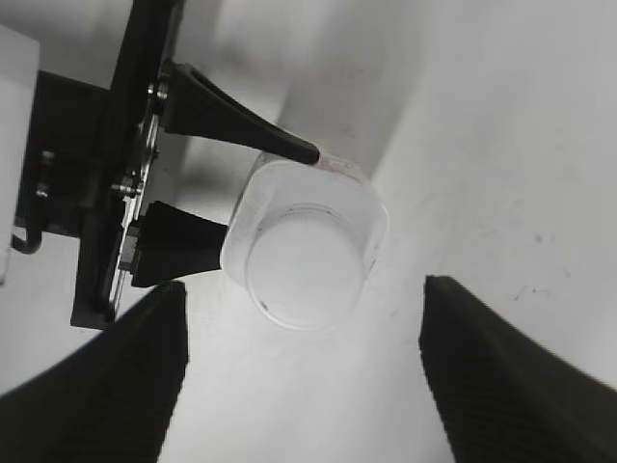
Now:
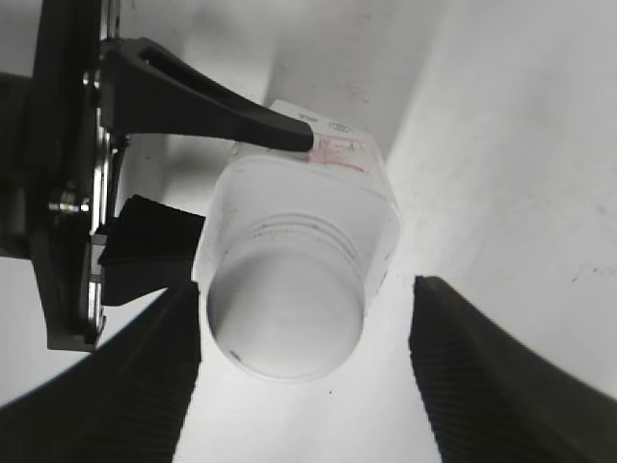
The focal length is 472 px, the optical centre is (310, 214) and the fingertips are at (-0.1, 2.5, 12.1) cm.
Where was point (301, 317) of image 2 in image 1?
[319, 277]
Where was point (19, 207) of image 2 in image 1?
[92, 186]
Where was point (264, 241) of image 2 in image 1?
[293, 219]
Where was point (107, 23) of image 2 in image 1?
[167, 51]
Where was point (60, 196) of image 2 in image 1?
[121, 179]
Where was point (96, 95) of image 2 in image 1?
[156, 103]
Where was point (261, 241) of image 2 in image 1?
[290, 219]
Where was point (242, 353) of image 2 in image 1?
[269, 303]
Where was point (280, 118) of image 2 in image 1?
[293, 137]
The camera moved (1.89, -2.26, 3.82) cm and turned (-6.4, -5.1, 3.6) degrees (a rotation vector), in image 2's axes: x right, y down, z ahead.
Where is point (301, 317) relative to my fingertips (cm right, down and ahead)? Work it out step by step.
Same point in image 1: (319, 277)
Lens distortion: small
With the camera's turn undone = (319, 277) rotated by (6.4, 5.1, -3.6) degrees = (363, 222)
Parallax in y = 222 - 317 = -95 px
Pixels from centre = 222 - 214 = 8 px
Depth = (focal length · move down - pixels from centre · move ahead) / parallax = (472 · (-2.26) - 8 · 3.82) / (-95) = (-1066.72 - 30.56) / (-95) = -1097.28 / (-95) = 11.6 cm
Right of the camera = (x - centre x) · depth / focal length = (301 - 310) · 11.6 / 472 = -0.2 cm
Down from the camera = (y - centre y) · depth / focal length = (317 - 214) · 11.6 / 472 = 2.5 cm
From the fingertips = (right, down, depth) - fingertips = (-0.2, 2.5, 11.6) - (-0.1, 2.5, 12.1) = (-0.1, 0.0, -0.5) cm
Would the fingertips close on that exact spot? yes
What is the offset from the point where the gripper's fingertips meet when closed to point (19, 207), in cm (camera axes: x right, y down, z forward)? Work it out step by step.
Same point in image 1: (92, 186)
Lens distortion: small
With the camera's turn undone = (92, 186) rotated by (6.4, 5.1, -3.6) degrees = (136, 147)
Parallax in x = 136 - 19 = 117 px
Pixels from centre = 136 - 310 = -174 px
Depth = (focal length · move right - pixels from centre · move ahead) / parallax = (472 · 1.89 - (-174) · 3.82) / 117 = (892.08 - (-664.68)) / 117 = 1556.76 / 117 = 13.3 cm
Right of the camera = (x - centre x) · depth / focal length = (19 - 310) · 13.3 / 472 = -8.2 cm
Down from the camera = (y - centre y) · depth / focal length = (207 - 214) · 13.3 / 472 = -0.2 cm
From the fingertips = (right, down, depth) - fingertips = (-8.2, -0.2, 13.3) - (-0.1, 2.5, 12.1) = (-8.1, -2.7, 1.2) cm
Would the fingertips close on that exact spot? no
